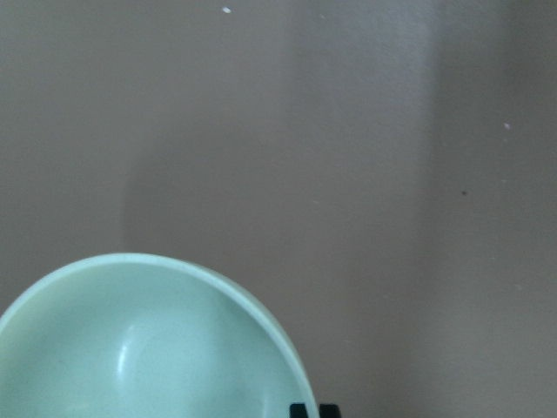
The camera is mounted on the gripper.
So how far away from us is point column 292, row 181 in this picture? (Unit: cm) Digits only.
24.3

is point column 165, row 85 further away than 10 centimeters from cam
Reply YES or NO.
YES.

In the actual world, point column 79, row 50 is how far from point column 96, row 291? (Unit: cm) Digits only.
17.4

